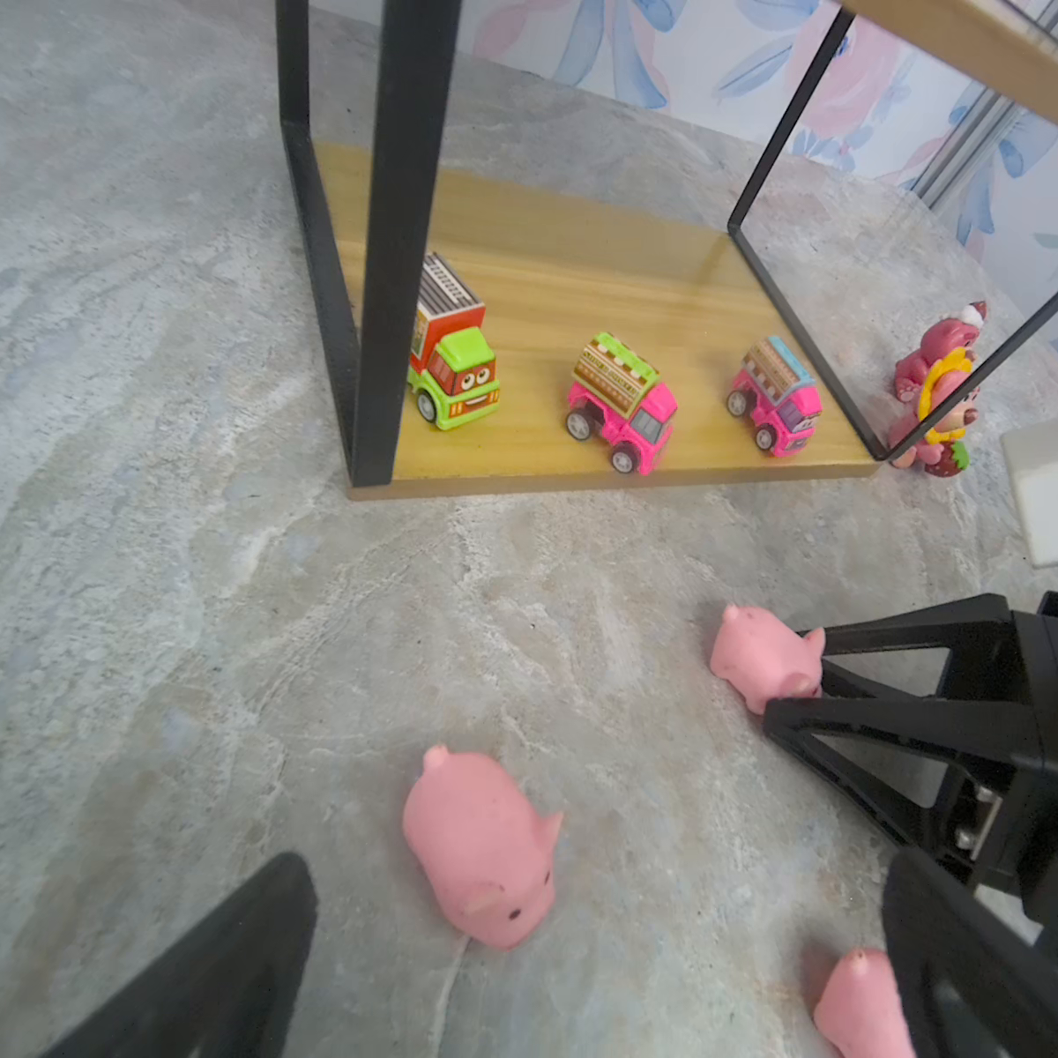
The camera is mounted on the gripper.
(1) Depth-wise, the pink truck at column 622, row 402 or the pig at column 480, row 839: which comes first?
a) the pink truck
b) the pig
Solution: b
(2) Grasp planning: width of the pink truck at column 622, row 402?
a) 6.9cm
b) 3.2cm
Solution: b
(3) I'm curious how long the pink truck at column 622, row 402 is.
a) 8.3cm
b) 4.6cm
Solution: b
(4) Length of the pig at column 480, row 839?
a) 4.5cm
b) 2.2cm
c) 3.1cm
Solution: a
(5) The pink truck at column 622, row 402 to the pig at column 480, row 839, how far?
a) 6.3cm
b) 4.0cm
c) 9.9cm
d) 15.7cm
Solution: d
